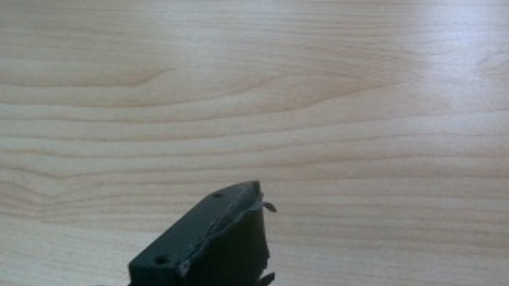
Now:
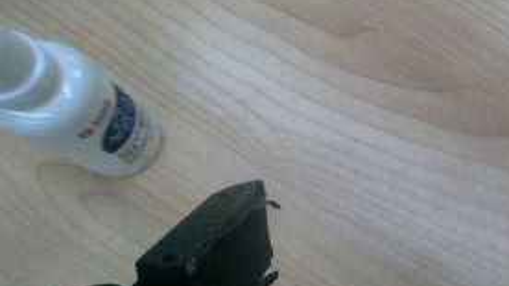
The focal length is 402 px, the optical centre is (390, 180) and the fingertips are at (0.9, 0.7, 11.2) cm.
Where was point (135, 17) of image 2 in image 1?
out of view
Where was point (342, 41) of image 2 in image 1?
[138, 87]
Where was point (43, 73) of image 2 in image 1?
out of view
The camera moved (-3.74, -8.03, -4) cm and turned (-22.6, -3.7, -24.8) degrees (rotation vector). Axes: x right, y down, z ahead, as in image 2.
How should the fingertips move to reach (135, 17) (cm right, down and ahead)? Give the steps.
In image 1: out of view, so can't triangulate
Depth ≈ 17.5 cm
Right of the camera = (x - centre x) · depth / focal length = (135 - 390) · 17.5 / 402 = -11.1 cm
Down from the camera = (y - centre y) · depth / focal length = (17 - 180) · 17.5 / 402 = -7.1 cm
Offset = (right, down, depth) - fingertips = (-11.1, -7.1, 17.5) - (0.9, 0.7, 11.2) = (-12.0, -7.8, 6.3) cm
Between the fingers? no
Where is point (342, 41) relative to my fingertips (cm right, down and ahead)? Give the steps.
In image 1: (138, 87)
Lens distortion: small
Without the rotation = (138, 87) rotated by (22.6, 3.7, 24.8) degrees = (227, -220)
Disparity in y = -220 - 41 = -261 px
Pixels from centre = -220 - 180 = -400 px
Depth = (focal length · move down - pixels from centre · move ahead) / disparity = (402 · (-8.03) - (-400) · (-4)) / (-261) = (-3228.06 - 1600) / (-261) = -4828.06 / (-261) = 18.5 cm
Right of the camera = (x - centre x) · depth / focal length = (342 - 390) · 18.5 / 402 = -2.2 cm
Down from the camera = (y - centre y) · depth / focal length = (41 - 180) · 18.5 / 402 = -6.4 cm
Offset = (right, down, depth) - fingertips = (-2.2, -6.4, 18.5) - (0.9, 0.7, 11.2) = (-3.1, -7.1, 7.3) cm
Between the fingers? no
